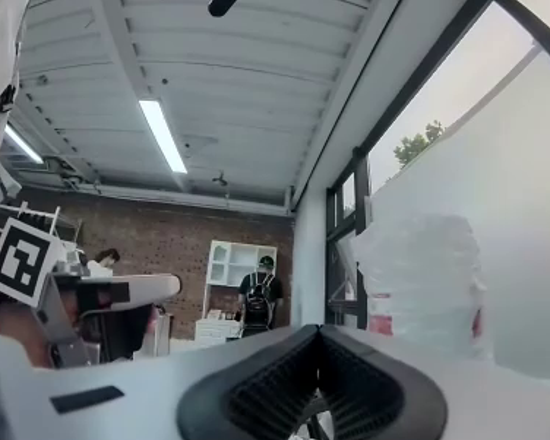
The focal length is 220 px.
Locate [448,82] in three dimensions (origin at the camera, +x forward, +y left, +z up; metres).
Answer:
(0.875, -0.936, 0.802)

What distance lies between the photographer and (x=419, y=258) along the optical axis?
32.1 cm

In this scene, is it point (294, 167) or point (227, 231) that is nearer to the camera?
point (294, 167)

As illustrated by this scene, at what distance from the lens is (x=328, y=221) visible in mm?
2737

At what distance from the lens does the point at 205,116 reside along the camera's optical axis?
2245 millimetres

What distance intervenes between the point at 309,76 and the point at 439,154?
49.38 inches

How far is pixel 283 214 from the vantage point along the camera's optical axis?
368.7 centimetres

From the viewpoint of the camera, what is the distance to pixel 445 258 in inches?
11.62

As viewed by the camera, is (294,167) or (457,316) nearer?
(457,316)

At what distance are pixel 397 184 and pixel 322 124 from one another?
0.979 metres

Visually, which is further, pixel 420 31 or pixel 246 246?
pixel 246 246

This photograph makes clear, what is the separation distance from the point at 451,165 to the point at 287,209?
2735mm

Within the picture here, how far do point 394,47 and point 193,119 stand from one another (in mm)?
2044

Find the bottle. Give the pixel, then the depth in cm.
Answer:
(424, 279), 30.6 cm

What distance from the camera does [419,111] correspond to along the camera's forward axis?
1.164 metres

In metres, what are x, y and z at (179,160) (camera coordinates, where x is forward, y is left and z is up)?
(2.460, 1.102, 0.672)

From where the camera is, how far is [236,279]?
10.676 ft

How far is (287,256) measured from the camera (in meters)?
3.643
